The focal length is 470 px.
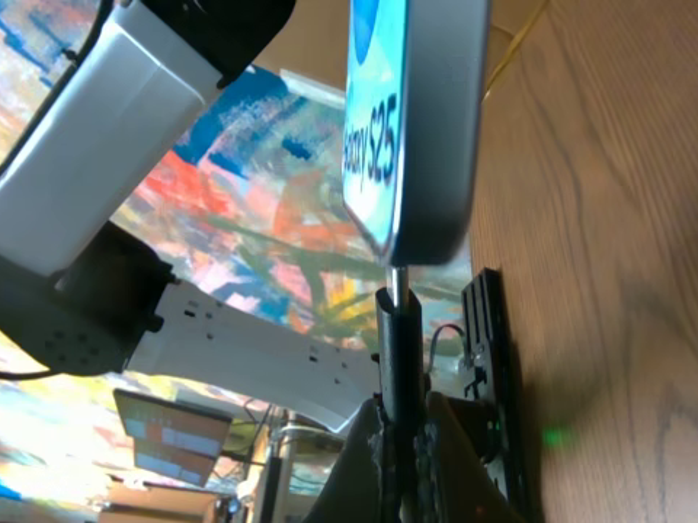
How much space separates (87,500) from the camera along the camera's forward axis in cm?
350.2

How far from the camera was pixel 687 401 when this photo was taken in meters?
0.30

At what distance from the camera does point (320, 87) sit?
809mm

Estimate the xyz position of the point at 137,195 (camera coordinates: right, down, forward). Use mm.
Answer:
(-462, -146, 1078)

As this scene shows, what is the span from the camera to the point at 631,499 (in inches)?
12.71

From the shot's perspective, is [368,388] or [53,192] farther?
[368,388]

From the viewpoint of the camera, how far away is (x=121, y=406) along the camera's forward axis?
153.3 centimetres

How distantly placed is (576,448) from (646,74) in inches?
13.75

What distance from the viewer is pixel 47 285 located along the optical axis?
304 mm

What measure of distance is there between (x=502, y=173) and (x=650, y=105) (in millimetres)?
253

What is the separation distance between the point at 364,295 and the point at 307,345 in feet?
2.91

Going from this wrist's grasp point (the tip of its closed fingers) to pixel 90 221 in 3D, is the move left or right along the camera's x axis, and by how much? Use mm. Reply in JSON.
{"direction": "left", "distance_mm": 156}

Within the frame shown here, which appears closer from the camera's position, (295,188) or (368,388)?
(368,388)

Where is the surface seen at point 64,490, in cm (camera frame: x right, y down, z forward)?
(-192.0, 155.7, 336.7)

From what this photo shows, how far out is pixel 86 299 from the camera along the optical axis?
1.071 ft

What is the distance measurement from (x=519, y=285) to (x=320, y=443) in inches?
46.19

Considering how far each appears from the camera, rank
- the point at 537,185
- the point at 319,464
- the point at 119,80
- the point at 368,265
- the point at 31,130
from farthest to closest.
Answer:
the point at 319,464 > the point at 368,265 > the point at 537,185 > the point at 31,130 > the point at 119,80

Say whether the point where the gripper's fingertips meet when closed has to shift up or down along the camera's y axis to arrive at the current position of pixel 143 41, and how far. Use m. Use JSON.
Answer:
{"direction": "up", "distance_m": 0.133}

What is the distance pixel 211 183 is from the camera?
3.386ft

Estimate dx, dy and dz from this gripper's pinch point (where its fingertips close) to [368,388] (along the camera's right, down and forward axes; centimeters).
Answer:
(1.1, 8.1, 33.5)

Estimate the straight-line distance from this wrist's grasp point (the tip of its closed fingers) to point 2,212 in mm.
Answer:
276

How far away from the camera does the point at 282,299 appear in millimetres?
1370

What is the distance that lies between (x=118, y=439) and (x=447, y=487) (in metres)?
2.83

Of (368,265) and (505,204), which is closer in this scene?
(505,204)

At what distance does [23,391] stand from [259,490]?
4.091 feet

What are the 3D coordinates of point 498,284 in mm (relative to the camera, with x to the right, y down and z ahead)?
(187, 28, 576)

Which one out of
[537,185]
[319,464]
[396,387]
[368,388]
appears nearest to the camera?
[396,387]
